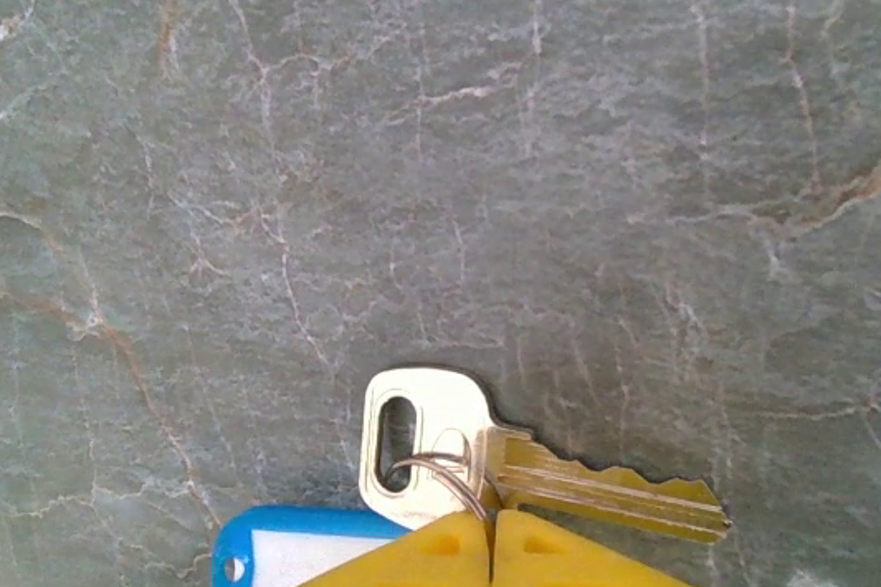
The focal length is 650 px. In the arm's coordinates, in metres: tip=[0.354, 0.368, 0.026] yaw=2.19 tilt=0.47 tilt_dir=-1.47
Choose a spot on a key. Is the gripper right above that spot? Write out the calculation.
Key: at (432, 432)
Going straight down, the gripper lands at: (510, 529)
Gap right in the picture ≈ -0.011 m
Gap up in the picture ≈ 0.015 m
Picture right, in the arm's axes = (cos(yaw), sin(yaw)) = (cos(2.19), sin(2.19)) = (-0.580, 0.814)
Picture up, in the arm's axes = (-sin(yaw), cos(yaw)) = (-0.814, -0.580)
Move = gap right * picture right + gap up * picture up = -0.011 * (-0.580, 0.814) + 0.015 * (-0.814, -0.580) = (-0.006, -0.018) m
New position = tip + move = (0.354, 0.368) + (-0.006, -0.018) = (0.348, 0.350) m
Length of the move = sqrt((-0.006)^2 + (-0.018)^2) = 0.019 m
Lined up (within 0.02 m)? 0.019 < 0.02, so yes
